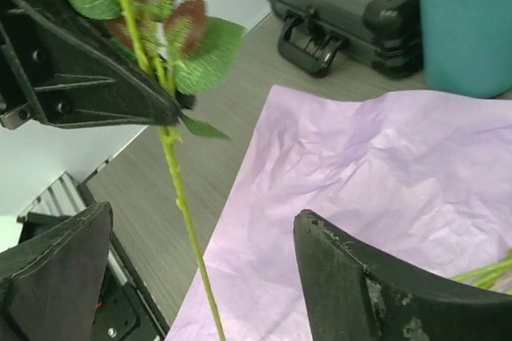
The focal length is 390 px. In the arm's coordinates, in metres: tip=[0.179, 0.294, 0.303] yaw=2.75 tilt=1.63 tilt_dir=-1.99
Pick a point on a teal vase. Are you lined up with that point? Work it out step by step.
Teal vase: at (474, 20)
Going straight down, the gripper lands: below the image
Error right in the image ≈ 0.207 m
Error up in the image ≈ 0.274 m
Image right, in the arm's axes = (cos(yaw), sin(yaw)) = (cos(2.75), sin(2.75)) = (-0.924, 0.382)
Image up, in the arm's axes = (-sin(yaw), cos(yaw)) = (-0.382, -0.924)
Move = error right × image right + error up × image up = 0.207 × (-0.924, 0.382) + 0.274 × (-0.382, -0.924) = (-0.296, -0.174) m
New position = tip + move = (0.179, 0.294) + (-0.296, -0.174) = (-0.117, 0.120) m
Distance to move = √((-0.296)² + (-0.174)²) = 0.343 m
Lined up (within 0.02 m)? 0.343 ≥ 0.02, so no
